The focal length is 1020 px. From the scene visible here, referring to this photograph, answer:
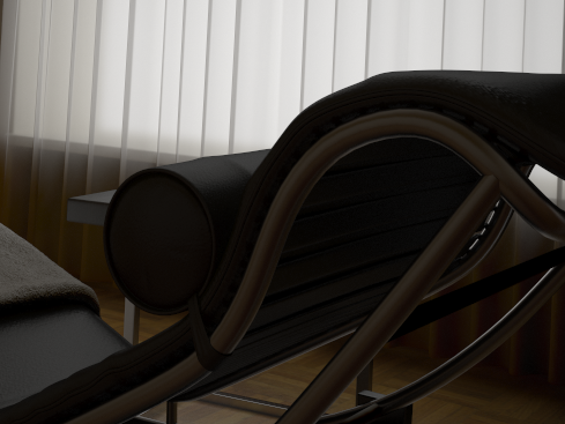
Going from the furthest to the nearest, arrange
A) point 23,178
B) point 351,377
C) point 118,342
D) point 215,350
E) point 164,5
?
1. point 23,178
2. point 164,5
3. point 118,342
4. point 215,350
5. point 351,377

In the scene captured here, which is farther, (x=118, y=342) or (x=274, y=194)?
(x=118, y=342)

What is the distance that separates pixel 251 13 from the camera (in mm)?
2993

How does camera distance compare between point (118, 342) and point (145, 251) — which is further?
point (118, 342)

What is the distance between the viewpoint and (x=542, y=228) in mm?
737

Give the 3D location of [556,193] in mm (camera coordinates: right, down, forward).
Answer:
(683, -49, 2606)

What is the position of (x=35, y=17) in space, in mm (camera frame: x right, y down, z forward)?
(-871, -674, 3511)

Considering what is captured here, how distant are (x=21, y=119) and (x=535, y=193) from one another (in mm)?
3055

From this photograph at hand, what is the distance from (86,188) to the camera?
3.39 meters

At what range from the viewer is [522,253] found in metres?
2.62

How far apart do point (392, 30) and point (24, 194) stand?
1.54 m

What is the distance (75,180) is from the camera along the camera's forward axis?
345cm

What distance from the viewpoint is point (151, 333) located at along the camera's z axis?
301 centimetres

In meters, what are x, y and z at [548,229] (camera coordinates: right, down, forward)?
(0.19, 0.01, 0.74)

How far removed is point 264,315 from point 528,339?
72.4 inches

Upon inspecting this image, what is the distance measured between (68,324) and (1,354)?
159mm

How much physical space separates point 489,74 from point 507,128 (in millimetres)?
106

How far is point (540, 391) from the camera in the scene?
8.83ft

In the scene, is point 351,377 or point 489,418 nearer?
point 351,377

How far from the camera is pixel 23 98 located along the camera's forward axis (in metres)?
3.55

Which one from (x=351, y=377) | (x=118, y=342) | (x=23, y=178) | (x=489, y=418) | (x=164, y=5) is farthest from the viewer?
(x=23, y=178)

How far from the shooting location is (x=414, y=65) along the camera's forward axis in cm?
276

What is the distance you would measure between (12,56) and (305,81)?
1.24 metres
